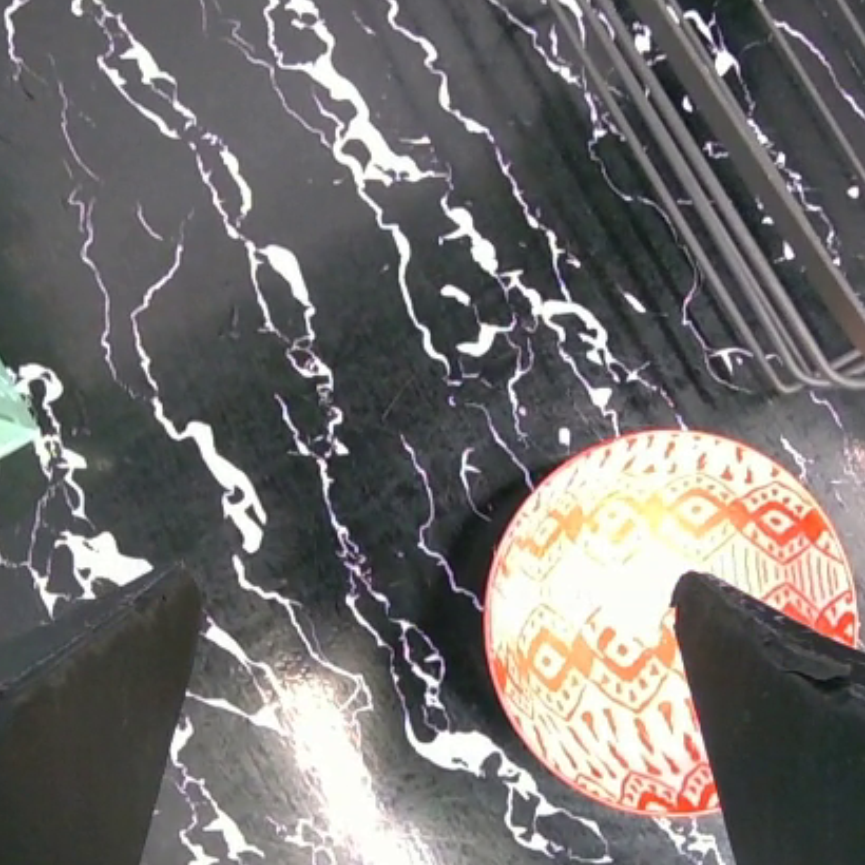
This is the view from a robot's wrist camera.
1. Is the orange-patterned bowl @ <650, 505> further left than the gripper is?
no
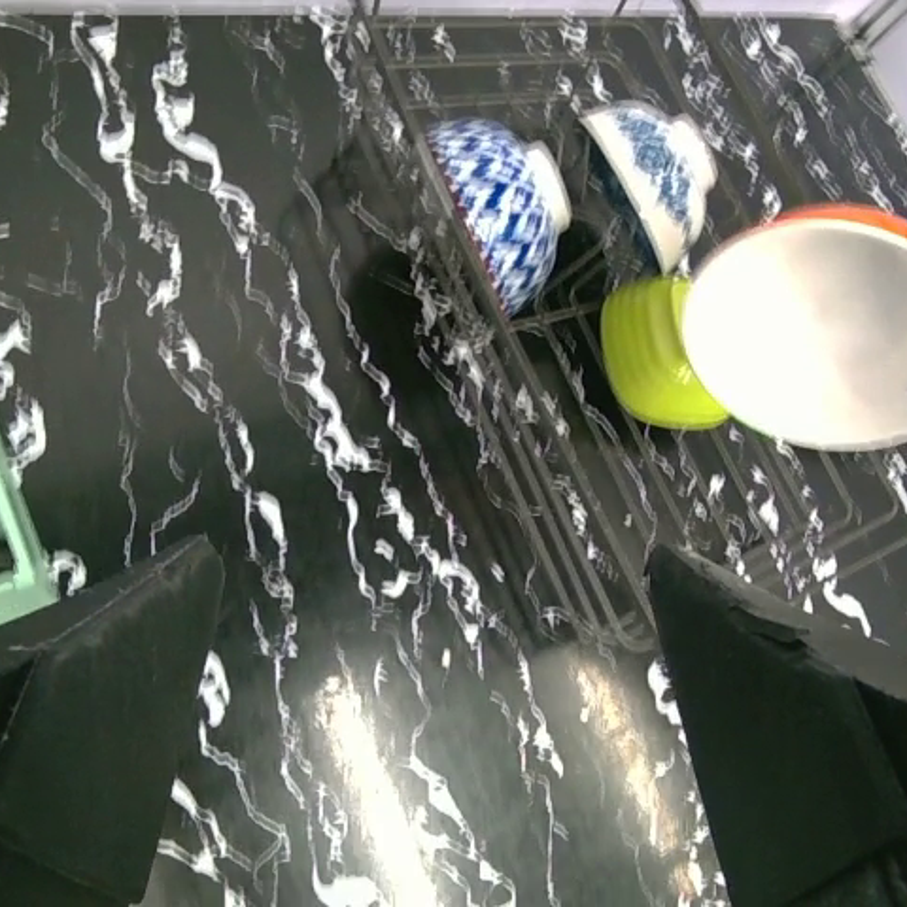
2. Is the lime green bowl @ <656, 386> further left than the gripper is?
no
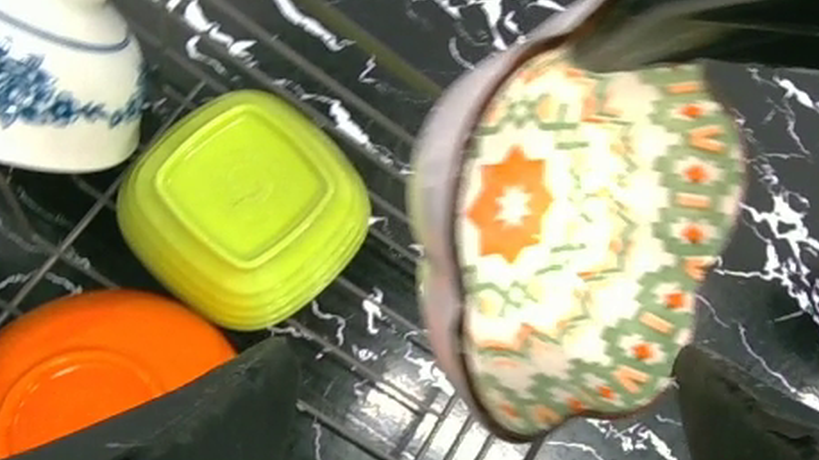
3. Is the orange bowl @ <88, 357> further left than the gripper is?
yes
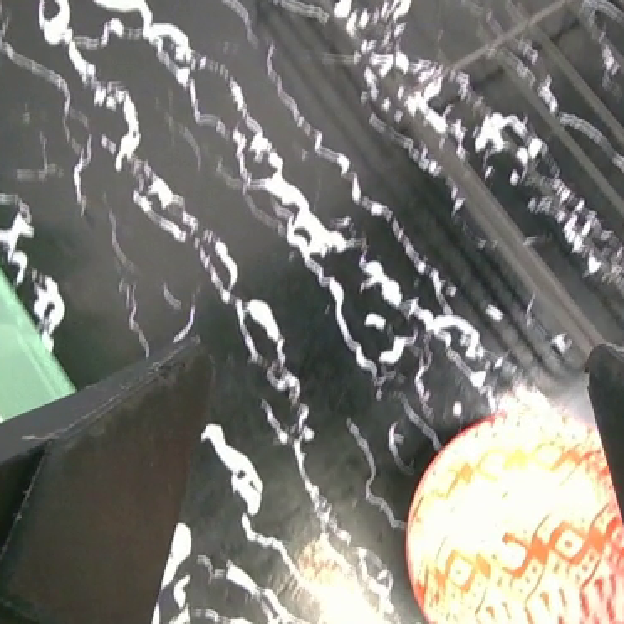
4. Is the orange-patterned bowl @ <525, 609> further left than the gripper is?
no
